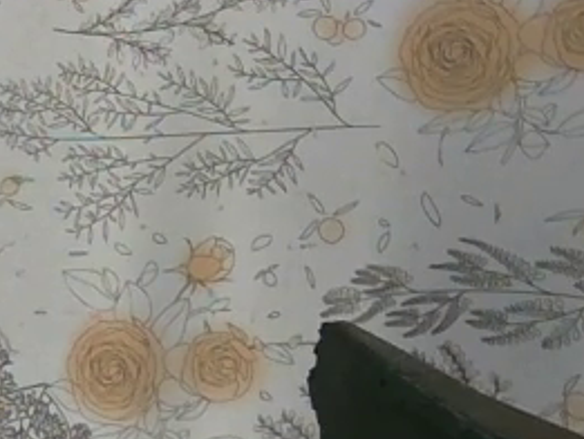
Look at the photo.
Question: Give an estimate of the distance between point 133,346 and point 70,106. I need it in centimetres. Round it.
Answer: 10 cm

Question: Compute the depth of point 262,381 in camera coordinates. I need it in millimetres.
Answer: 365 mm

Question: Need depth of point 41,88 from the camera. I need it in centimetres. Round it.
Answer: 40 cm

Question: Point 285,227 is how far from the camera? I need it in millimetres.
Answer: 372 mm

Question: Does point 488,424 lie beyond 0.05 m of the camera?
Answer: yes

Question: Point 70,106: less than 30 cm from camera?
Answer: no

